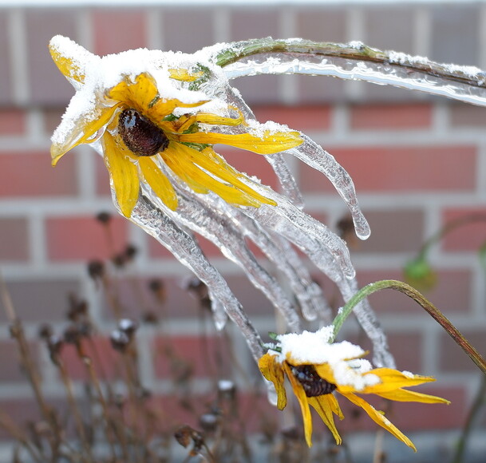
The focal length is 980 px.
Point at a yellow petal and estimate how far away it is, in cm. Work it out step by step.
Pixel: (248, 140)
Edges: (178, 136), (301, 143)
Span in pixels = √((301 - 178)² + (143 - 136)²) = 123 px
True span ≈ 3.6 cm
Distance = focal length · true span / span in pixels = 980 · 3.6 / 123 = 28.7 cm
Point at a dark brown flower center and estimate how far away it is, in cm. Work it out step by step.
Pixel: (140, 133)
Edges: (120, 116), (163, 150)
Span in pixels = √((163 - 120)² + (150 - 116)²) = 55 px
True span ≈ 1.7 cm
Distance = focal length · true span / span in pixels = 980 · 1.7 / 55 = 30.3 cm
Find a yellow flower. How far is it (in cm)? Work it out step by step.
Pixel: (157, 132)
Edges: (52, 56), (274, 202)
Span in pixels = √((274 - 52)² + (202 - 56)²) = 266 px
True span ≈ 8.0 cm
Distance = focal length · true span / span in pixels = 980 · 8.0 / 266 = 29.5 cm
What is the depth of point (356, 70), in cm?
32.7
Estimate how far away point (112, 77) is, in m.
0.276
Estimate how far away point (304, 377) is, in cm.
30.0
